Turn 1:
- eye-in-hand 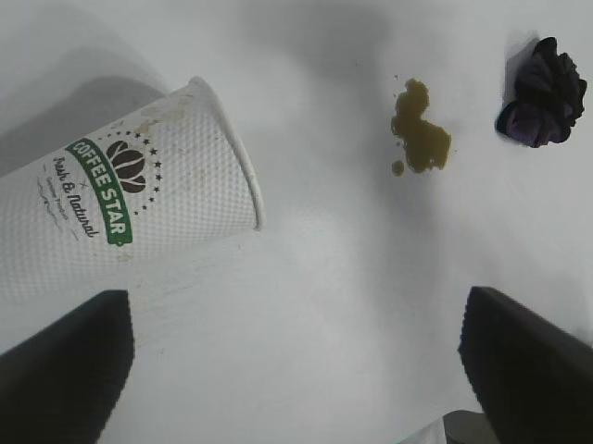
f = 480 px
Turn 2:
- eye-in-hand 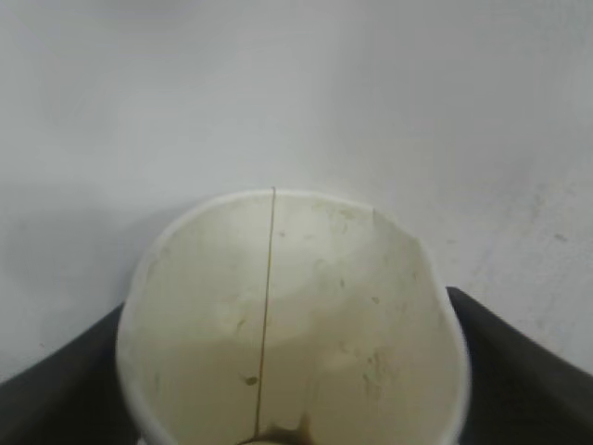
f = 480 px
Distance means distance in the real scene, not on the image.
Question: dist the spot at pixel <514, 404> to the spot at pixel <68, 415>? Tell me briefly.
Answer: Straight line: 2.9 inches.

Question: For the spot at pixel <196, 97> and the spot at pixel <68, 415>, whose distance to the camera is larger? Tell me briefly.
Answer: The spot at pixel <196, 97> is more distant.

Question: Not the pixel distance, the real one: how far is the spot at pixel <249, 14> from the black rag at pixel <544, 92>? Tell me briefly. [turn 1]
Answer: That's roughly 8.1 inches.

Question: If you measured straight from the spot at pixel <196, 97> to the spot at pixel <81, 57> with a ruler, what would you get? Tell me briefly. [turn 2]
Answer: Around 1.3 inches, point to point.

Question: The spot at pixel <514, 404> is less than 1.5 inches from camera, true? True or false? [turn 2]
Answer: False.

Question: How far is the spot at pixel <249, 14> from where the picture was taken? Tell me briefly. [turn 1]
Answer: About 10.9 inches from the camera.

